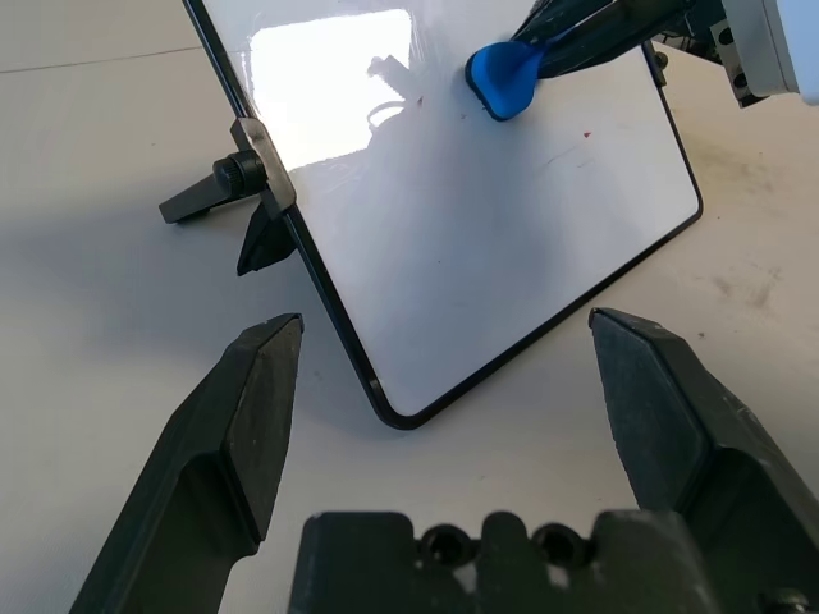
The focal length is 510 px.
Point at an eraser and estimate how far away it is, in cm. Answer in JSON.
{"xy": [504, 78], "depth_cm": 14.6}
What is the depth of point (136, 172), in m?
0.192
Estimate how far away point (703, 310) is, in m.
0.174
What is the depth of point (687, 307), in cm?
17.4
